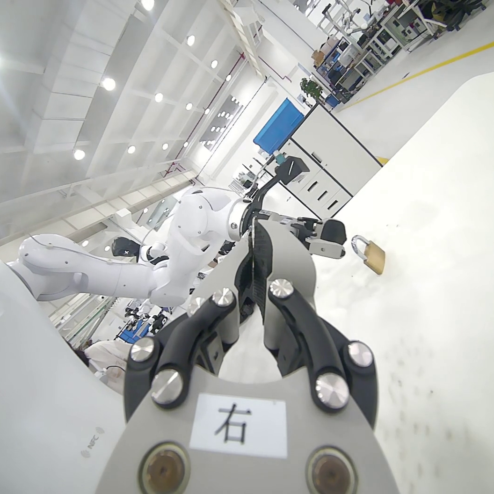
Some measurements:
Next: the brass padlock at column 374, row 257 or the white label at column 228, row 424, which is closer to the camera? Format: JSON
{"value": "white label"}
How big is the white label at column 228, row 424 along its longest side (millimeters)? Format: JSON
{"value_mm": 22}
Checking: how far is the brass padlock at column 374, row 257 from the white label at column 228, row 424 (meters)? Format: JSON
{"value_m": 0.352}
